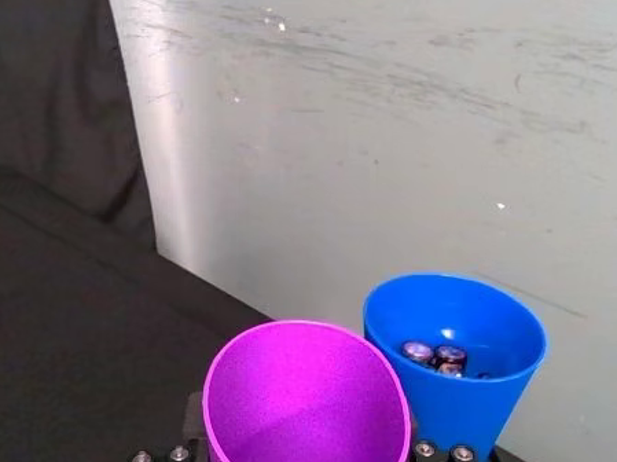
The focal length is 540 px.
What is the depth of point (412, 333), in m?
0.228
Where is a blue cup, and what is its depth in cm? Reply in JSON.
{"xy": [430, 308], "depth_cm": 22.5}
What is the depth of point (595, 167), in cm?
49.3
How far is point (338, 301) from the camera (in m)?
0.808
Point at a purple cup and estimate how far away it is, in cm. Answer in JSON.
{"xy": [305, 407], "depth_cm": 17.0}
